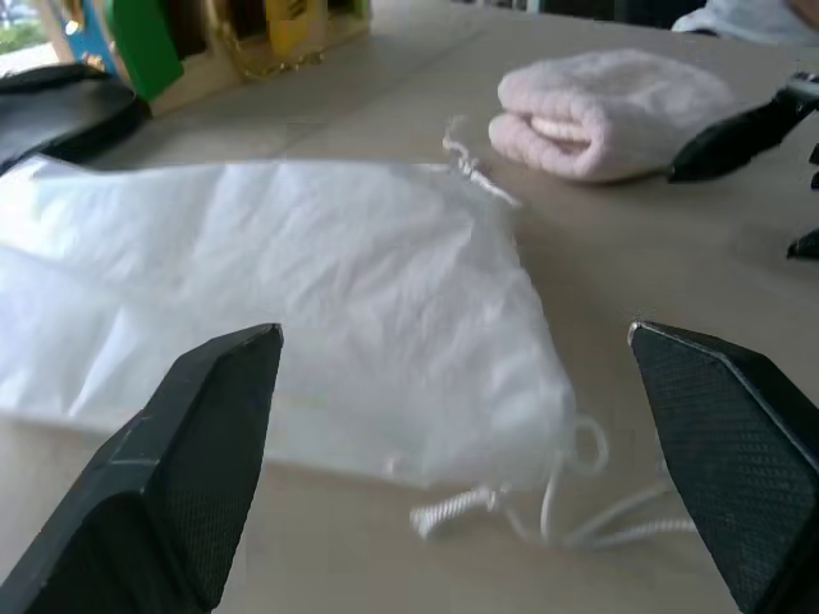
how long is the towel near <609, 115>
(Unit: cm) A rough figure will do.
Around 16 cm
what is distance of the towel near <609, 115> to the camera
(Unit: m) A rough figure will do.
Around 0.29 m
